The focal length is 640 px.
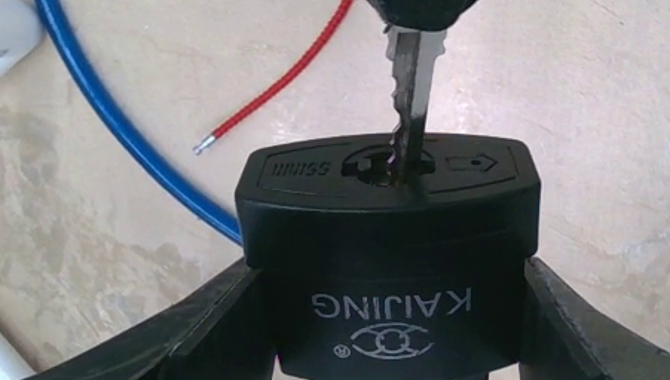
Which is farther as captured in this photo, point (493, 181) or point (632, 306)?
point (632, 306)

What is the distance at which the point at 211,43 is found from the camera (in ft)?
1.265

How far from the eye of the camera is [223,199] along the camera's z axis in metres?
0.422

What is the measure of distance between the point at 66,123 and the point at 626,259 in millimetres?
360

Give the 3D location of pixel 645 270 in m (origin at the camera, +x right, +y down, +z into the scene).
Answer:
(0.182, 0.048, 0.353)

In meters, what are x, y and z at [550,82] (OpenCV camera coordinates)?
(0.117, -0.058, 0.332)

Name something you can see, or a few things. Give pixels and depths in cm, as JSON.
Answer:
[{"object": "padlock", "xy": [386, 244], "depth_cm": 11.5}, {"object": "inserted key", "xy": [410, 88], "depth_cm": 11.0}]

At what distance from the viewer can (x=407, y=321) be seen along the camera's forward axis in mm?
124

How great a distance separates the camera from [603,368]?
0.256 feet

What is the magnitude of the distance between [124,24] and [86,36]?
27 millimetres

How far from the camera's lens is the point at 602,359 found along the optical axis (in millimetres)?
81

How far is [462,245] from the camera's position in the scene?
0.115 metres

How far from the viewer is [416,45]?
10.2 cm

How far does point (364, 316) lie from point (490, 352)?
28 mm

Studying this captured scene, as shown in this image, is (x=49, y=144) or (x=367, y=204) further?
(x=49, y=144)

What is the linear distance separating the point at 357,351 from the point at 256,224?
1.31 inches

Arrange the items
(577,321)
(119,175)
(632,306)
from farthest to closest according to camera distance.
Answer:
(119,175) > (632,306) > (577,321)

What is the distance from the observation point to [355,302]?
4.83 inches
